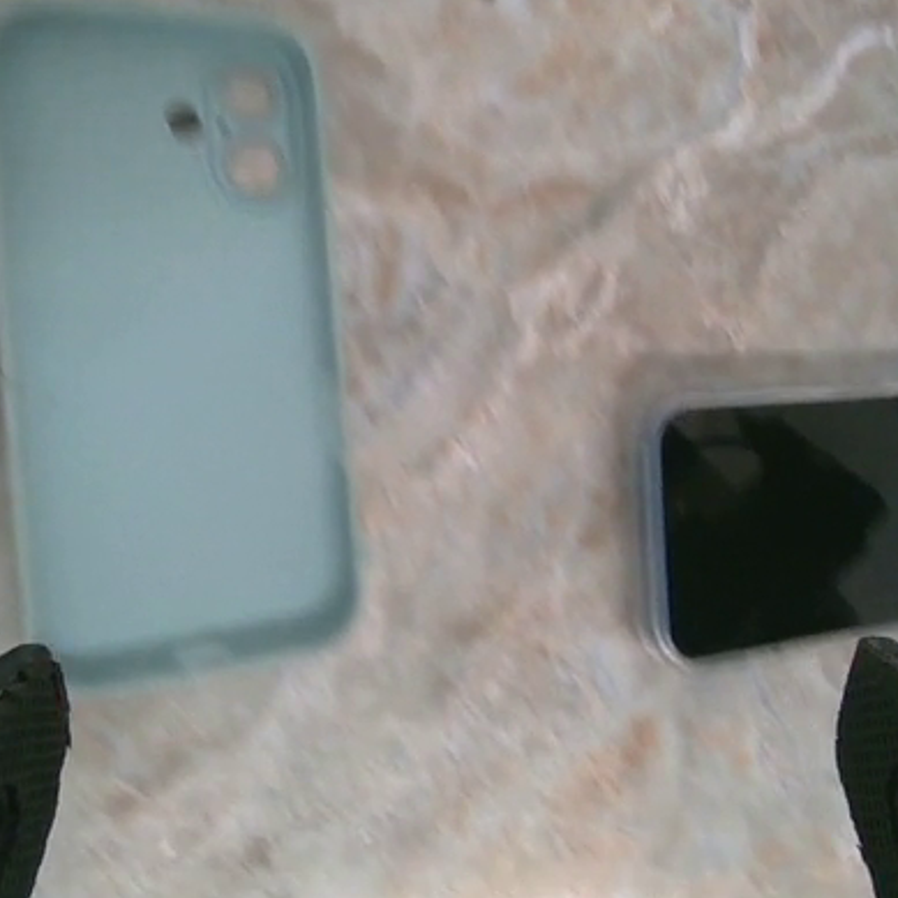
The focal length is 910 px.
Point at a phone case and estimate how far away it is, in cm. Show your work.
Location: (162, 301)
Edge pixels: (139, 12), (195, 666)
Size in pixels = √((195 − 139)² + (666 − 12)²) = 656 px
Physical size ≈ 15.5 cm
Depth = focal length × physical size ÷ size in pixels = 910 × 15.5 ÷ 656 = 21.5 cm
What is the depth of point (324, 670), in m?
0.219
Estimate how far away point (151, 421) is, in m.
0.209
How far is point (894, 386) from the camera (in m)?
0.287
